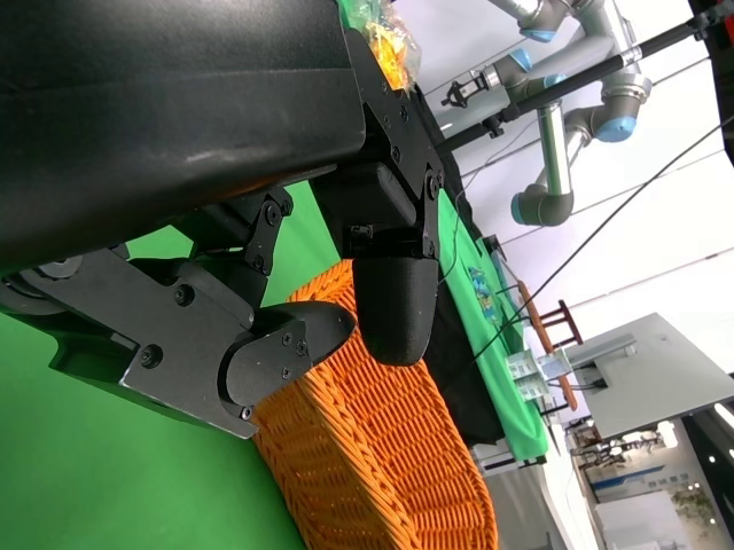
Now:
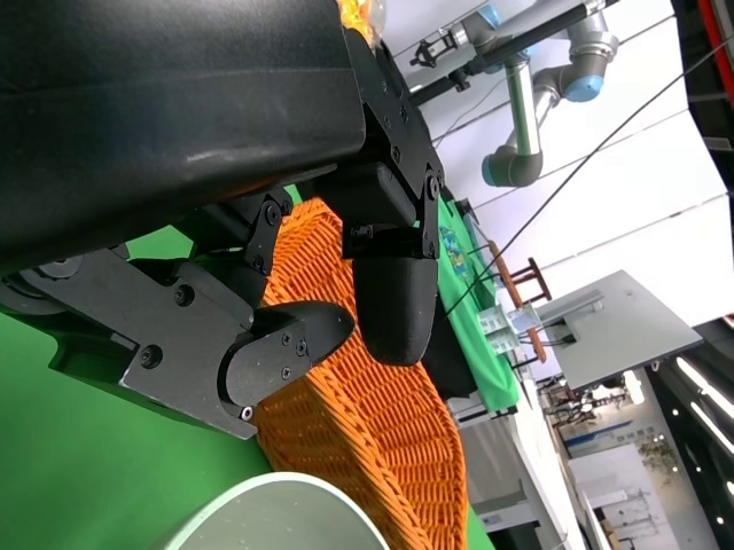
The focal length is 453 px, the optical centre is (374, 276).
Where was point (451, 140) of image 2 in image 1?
[479, 177]
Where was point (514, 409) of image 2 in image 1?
[543, 459]
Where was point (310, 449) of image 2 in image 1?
[343, 524]
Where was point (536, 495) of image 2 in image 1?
[563, 548]
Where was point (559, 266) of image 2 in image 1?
[589, 305]
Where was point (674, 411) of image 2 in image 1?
[711, 458]
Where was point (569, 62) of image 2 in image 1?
[601, 103]
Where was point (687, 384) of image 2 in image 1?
[725, 430]
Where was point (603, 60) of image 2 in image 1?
[636, 101]
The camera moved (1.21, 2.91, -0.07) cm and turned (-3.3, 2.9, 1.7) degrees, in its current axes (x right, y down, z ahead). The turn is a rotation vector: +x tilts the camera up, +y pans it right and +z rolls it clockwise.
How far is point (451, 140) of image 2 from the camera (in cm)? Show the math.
In image 1: (479, 177)
Lens distortion: small
Corrected for the turn = (479, 177) rotated by (3.3, -2.9, -1.7) degrees = (453, 148)
Disparity in y = 148 - 140 = 8 px, too small to triangulate
Estimated depth ≈ 187.6 cm
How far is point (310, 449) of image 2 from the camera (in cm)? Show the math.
In image 1: (343, 524)
Lens distortion: small
Corrected for the turn = (343, 524) rotated by (3.3, -2.9, -1.7) degrees = (328, 493)
Disparity in y = 493 - 449 = 44 px
Pixels from centre = 493 - 276 = 217 px
Depth = (focal length · move down - pixels from centre · move ahead) / disparity = (453 · 2.91 - 217 · (-0.07)) / 44 = (1318.23 - (-15.19)) / 44 = 1333.42 / 44 = 30.3 cm
